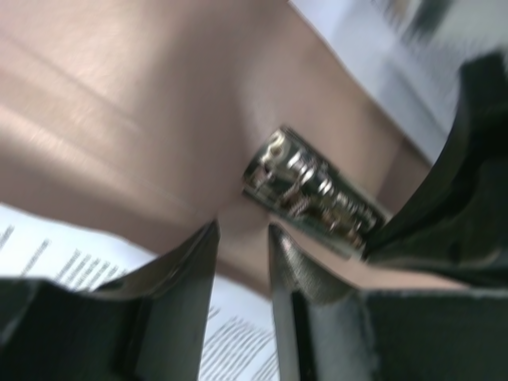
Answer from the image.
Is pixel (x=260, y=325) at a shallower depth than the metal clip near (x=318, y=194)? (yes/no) no
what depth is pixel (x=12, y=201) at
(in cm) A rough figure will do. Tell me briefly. Roughly 12 centimeters.
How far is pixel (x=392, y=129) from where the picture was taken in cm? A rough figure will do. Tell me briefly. Somewhere near 15 centimeters.
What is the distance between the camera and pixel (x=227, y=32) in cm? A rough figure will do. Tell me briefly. Maybe 12 centimeters.
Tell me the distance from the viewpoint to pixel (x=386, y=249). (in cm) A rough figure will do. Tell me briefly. Maybe 15 centimeters.
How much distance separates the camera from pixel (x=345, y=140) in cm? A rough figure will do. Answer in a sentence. I'd say 15 centimeters.
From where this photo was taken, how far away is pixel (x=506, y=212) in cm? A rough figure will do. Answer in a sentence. Its depth is about 7 centimeters.
